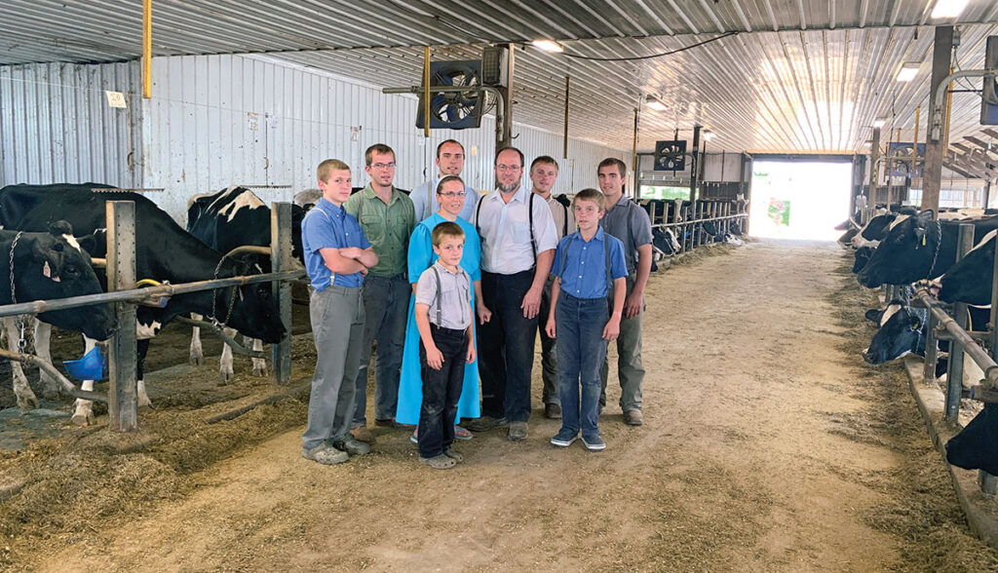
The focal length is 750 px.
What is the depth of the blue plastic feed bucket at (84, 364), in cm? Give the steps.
Opposite edges: (63, 363), (105, 363)
True size ~ 29.9 cm
Apparent size = 105 - 63 = 42 px
Distance from the camera = focal length * true size / apparent size = 750 * 29.9 / 42 = 533.9 cm
